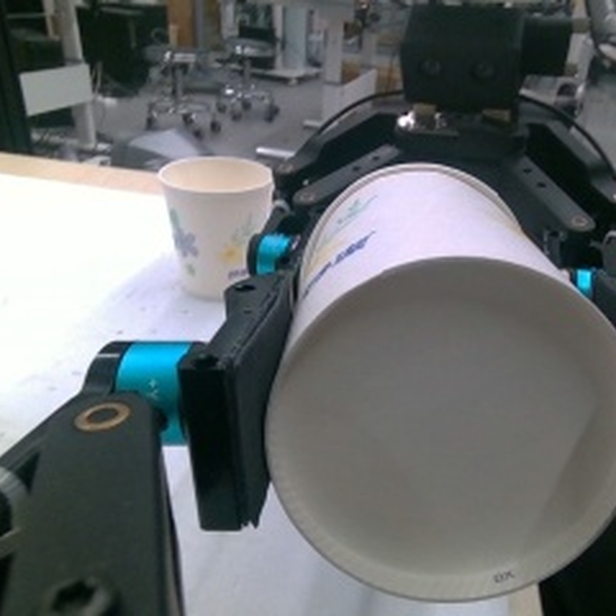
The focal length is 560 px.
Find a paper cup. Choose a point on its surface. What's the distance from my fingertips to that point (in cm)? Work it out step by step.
Where the fingertips would meet: pixel (437, 344), depth ≈ 11.4 cm
Paper cup: pixel (453, 419), depth ≈ 7.8 cm
Forward = object depth - fingertip depth = 7.8 - 11.4 = -3.6 cm
Right of the fingertips ≈ -0.1 cm
Down from the fingertips ≈ 0.8 cm
Straight-line distance = sqrt(forward^2 + right^2 + down^2) = sqrt((-3.6)^2 + (-0.1)^2 + 0.8^2) = 3.7 cm
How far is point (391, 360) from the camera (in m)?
0.076
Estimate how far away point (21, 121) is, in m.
1.226
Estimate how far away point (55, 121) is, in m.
2.484
